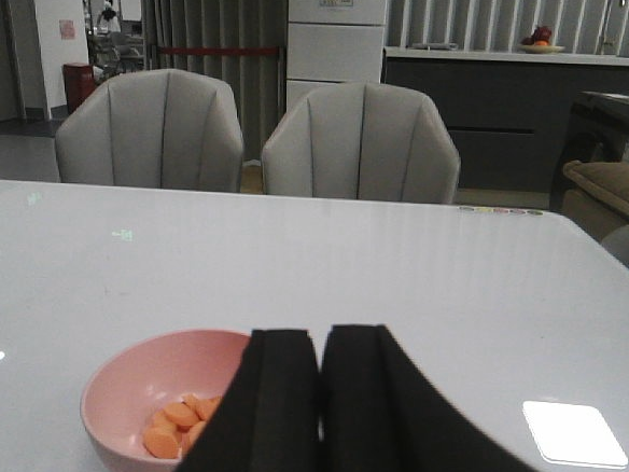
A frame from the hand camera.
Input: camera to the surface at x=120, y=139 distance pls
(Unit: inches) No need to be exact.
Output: It's about 55 in away.
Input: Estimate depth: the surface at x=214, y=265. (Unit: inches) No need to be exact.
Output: 26 in or so.
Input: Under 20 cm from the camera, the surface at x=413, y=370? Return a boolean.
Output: True
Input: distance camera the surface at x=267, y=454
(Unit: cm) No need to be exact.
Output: The depth is 8 cm.
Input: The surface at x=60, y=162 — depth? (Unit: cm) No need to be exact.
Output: Its depth is about 133 cm.
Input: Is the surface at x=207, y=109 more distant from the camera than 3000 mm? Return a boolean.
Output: False
